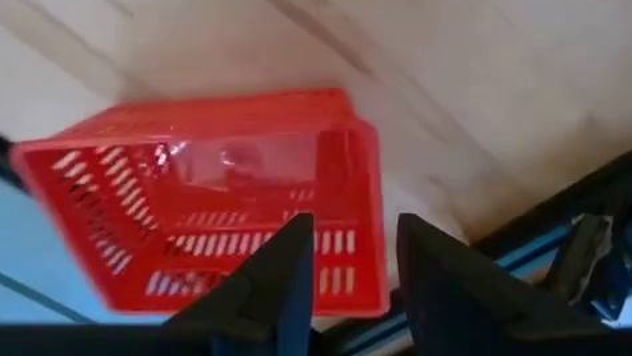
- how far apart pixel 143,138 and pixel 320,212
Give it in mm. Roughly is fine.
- Straight line: 108 millimeters.
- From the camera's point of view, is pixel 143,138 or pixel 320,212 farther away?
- Pixel 320,212 is the more distant one.
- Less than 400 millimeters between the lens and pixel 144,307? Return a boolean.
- True
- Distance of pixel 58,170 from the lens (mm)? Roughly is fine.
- Estimated at 183 millimeters.
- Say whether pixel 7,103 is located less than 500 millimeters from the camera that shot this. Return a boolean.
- True
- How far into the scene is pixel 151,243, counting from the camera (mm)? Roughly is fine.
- Around 243 millimeters.
